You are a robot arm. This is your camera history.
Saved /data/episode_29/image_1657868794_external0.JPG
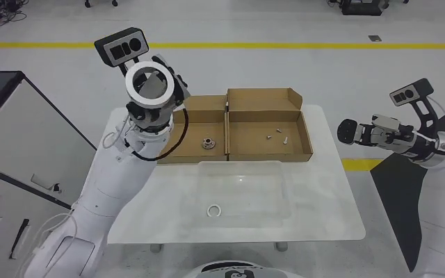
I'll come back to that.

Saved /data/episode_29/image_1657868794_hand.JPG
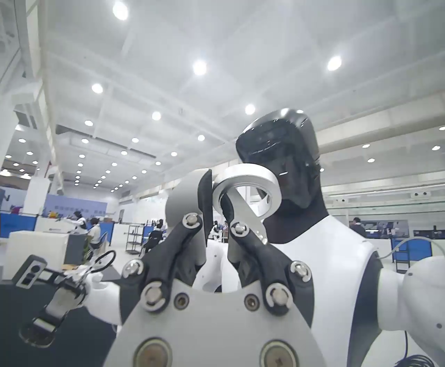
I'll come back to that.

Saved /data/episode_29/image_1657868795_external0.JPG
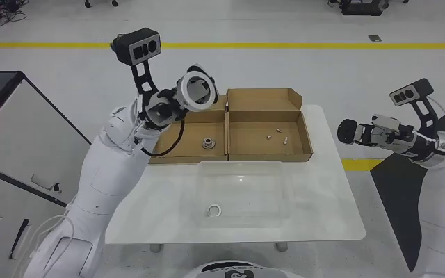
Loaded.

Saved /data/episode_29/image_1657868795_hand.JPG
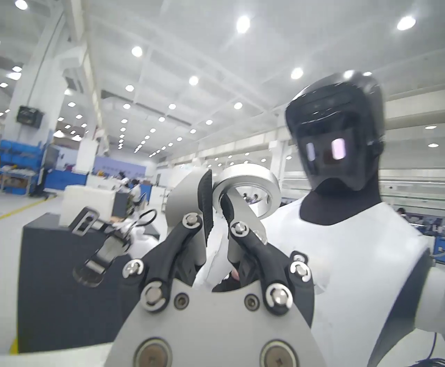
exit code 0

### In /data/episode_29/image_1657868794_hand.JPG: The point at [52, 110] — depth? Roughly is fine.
15 feet, roughly.

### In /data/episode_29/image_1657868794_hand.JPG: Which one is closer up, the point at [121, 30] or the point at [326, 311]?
The point at [326, 311], it seems.

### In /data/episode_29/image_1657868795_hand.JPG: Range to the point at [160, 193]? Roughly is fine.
The point at [160, 193] sits about 22 feet away.

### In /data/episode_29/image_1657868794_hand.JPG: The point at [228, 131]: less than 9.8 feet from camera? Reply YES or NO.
NO.

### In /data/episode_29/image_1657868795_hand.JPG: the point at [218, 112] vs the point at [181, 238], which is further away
The point at [218, 112] is further.

